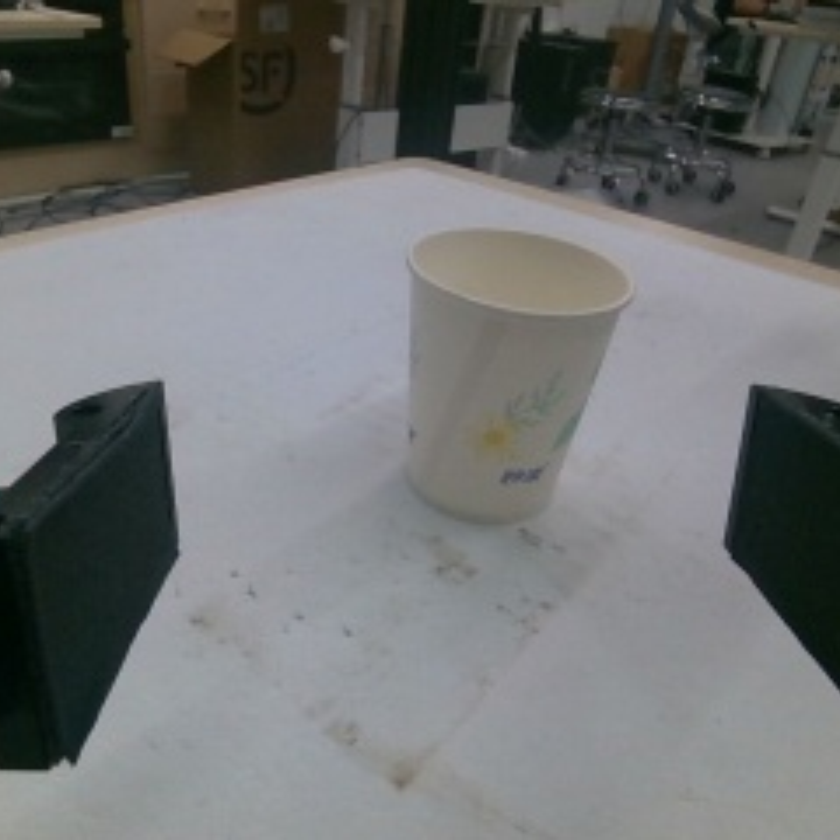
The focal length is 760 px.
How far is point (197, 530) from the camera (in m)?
0.239
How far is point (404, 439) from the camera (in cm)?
29.4
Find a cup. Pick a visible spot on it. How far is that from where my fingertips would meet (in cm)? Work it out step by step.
Where the fingertips would meet: pixel (449, 469), depth ≈ 11.4 cm
Cup: pixel (523, 285), depth ≈ 25.9 cm
Forward = object depth - fingertip depth = 25.9 - 11.4 = 14.5 cm
Right of the fingertips ≈ 3.7 cm
Down from the fingertips ≈ -5.3 cm
Straight-line distance = sqrt(forward^2 + right^2 + down^2) = sqrt(14.5^2 + 3.7^2 + (-5.3)^2) = 15.9 cm
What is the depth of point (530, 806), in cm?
17.0
